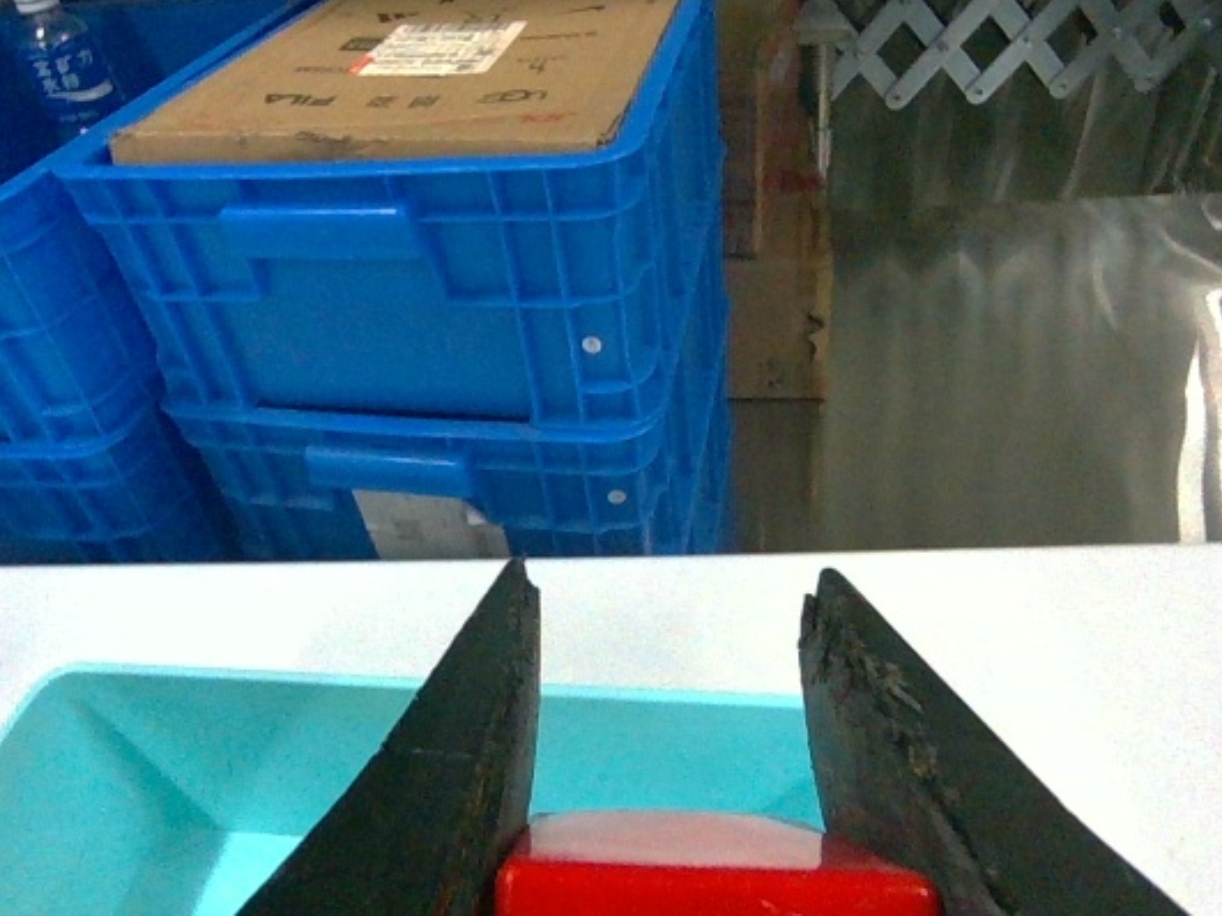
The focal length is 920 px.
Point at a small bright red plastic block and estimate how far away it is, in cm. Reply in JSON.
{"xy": [578, 864], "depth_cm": 7.0}
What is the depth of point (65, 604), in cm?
51.1
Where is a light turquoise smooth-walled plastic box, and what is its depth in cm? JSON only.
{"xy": [139, 790], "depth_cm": 37.1}
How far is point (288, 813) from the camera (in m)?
0.371
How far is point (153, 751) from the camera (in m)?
0.359
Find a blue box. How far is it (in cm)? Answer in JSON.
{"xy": [486, 288], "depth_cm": 46.7}
